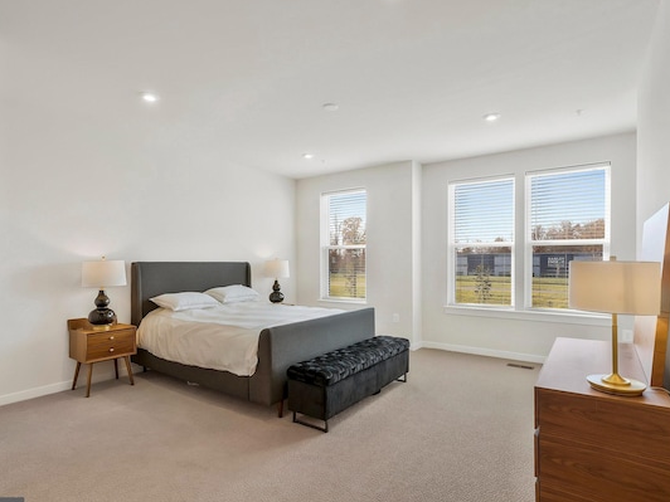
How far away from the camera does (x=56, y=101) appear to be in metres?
3.37

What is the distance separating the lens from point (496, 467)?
7.43 feet

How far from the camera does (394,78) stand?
2.91 m

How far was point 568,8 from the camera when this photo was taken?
2089 mm

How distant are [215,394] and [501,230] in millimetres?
3956

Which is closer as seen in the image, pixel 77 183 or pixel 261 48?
pixel 261 48

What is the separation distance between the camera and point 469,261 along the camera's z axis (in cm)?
518

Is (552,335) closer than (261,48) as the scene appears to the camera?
No

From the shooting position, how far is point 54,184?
146 inches

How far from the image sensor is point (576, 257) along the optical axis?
442 centimetres

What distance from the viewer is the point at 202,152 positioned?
197 inches

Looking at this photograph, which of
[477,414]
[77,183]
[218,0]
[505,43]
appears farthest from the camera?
[77,183]

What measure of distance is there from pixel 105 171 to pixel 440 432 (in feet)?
13.6

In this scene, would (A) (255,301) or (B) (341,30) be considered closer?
(B) (341,30)

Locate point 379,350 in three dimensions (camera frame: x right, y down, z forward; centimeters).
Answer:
(42, 93, 347)

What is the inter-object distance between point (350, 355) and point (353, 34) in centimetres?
244

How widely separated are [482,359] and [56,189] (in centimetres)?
514

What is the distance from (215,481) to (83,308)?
105 inches

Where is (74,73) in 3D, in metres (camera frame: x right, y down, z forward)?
(-1.94, -1.32, 2.85)

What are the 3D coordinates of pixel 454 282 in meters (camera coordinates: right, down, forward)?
(1.69, 0.45, 5.28)

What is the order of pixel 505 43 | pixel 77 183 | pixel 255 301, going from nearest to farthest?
pixel 505 43
pixel 77 183
pixel 255 301

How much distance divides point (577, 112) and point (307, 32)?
2742 millimetres

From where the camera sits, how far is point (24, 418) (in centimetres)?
304
